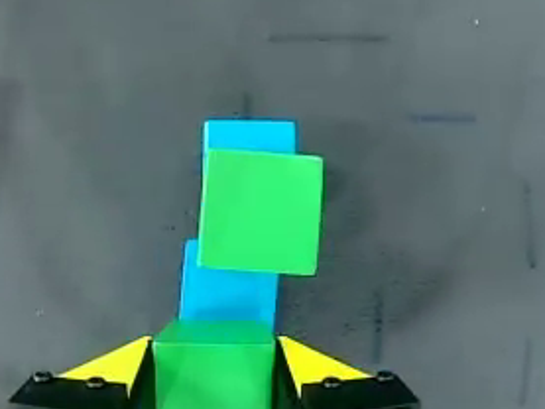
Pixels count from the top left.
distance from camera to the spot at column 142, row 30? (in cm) 15.9 cm.
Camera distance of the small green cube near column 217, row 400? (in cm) 9.0 cm.
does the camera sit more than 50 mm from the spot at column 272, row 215 Yes.
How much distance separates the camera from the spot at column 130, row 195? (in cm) 15.5 cm.
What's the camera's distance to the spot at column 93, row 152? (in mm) 155 mm.
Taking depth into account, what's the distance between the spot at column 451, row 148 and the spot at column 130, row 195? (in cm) 13.4 cm.
